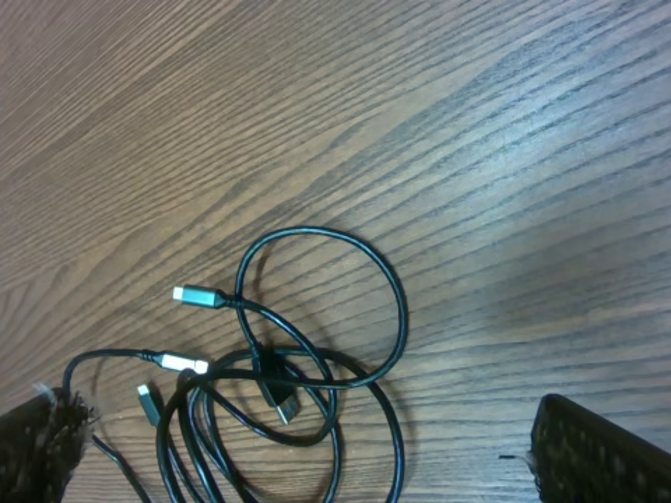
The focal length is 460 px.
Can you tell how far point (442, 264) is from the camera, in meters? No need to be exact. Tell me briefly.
Point (442, 264) is at a depth of 0.22 m.

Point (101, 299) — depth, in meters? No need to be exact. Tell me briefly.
Point (101, 299) appears at a camera distance of 0.33 m.

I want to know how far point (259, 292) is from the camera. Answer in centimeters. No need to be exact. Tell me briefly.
The z-distance from the camera to point (259, 292) is 27 cm.

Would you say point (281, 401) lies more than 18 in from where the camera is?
no

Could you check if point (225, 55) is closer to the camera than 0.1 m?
no

